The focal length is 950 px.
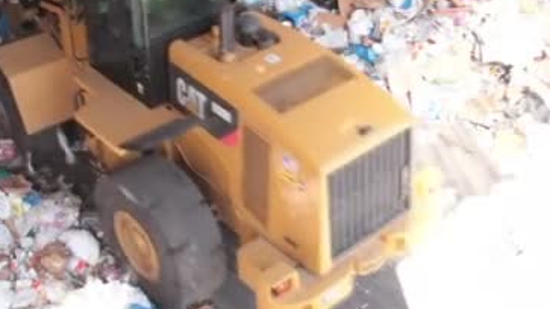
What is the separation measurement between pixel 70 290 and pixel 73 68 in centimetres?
121

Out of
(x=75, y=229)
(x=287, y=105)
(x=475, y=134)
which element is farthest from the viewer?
(x=475, y=134)

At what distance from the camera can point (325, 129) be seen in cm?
411

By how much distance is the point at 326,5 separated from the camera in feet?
22.6

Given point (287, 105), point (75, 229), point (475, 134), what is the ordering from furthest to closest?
point (475, 134) → point (75, 229) → point (287, 105)

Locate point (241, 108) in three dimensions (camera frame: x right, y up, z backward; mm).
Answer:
(-148, 206, -4263)

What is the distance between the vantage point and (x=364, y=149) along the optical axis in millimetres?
4087

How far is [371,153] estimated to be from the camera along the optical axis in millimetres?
4188

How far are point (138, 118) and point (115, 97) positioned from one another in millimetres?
230

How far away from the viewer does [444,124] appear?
610 cm

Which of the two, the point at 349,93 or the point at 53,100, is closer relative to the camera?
the point at 349,93

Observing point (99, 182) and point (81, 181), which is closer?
point (99, 182)

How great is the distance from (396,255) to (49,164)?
7.30 feet

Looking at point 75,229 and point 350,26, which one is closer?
point 75,229

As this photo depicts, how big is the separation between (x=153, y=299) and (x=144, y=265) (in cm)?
18

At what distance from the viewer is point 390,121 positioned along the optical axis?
420cm

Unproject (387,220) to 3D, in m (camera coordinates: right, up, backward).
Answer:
(0.52, -0.31, -4.44)

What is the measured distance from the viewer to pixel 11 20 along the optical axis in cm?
585

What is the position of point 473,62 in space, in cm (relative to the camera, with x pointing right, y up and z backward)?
(132, 61, -631)

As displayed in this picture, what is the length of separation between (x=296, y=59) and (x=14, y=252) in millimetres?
1793

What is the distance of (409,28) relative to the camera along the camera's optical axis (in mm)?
6568

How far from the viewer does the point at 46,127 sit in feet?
17.7

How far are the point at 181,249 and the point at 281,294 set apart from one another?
1.74ft
